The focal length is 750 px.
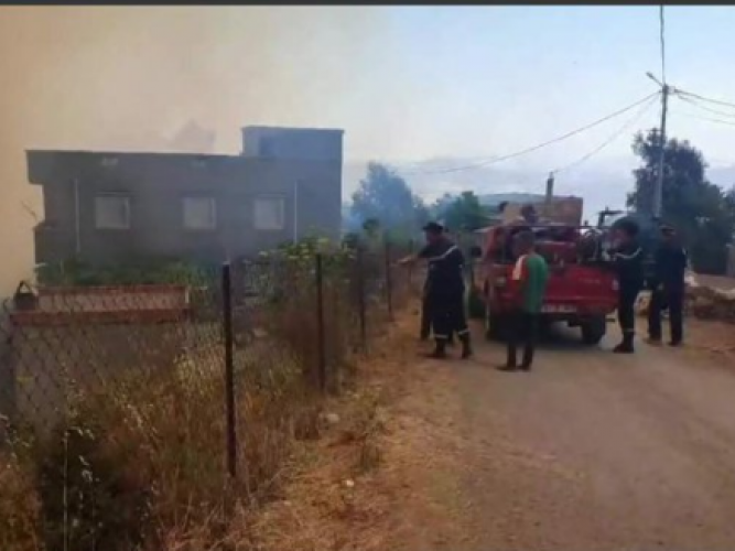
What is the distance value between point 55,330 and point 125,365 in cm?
47

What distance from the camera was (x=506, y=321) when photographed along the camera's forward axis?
8.89 m

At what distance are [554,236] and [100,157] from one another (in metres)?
6.39

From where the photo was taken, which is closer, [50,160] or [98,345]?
[98,345]

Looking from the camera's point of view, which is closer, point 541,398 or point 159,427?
point 159,427

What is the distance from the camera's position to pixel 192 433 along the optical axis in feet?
11.5

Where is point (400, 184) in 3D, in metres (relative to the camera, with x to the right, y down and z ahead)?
(0.97, -2.66, 21.79)

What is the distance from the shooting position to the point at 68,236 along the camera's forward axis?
9798 mm

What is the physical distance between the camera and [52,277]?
21.7 feet

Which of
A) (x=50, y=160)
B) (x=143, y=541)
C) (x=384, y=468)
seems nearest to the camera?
(x=143, y=541)

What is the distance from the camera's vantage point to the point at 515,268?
7.55 m

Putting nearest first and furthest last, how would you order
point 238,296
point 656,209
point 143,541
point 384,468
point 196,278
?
point 143,541 < point 384,468 < point 238,296 < point 196,278 < point 656,209

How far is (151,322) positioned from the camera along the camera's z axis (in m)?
4.13

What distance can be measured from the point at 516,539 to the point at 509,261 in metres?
5.98

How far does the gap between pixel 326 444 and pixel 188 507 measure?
1.45m

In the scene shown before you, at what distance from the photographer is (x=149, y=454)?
3.20m

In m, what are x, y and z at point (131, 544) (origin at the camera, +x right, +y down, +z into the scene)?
(-0.88, 1.01, 2.78)

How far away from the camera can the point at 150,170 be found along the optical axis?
42.7 feet

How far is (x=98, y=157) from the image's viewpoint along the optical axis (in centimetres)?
1060

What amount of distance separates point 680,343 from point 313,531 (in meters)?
7.12

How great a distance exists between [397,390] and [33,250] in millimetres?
4220

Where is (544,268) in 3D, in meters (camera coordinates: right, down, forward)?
(1.71, -0.07, 7.17)

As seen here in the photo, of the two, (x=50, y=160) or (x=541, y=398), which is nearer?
(x=541, y=398)
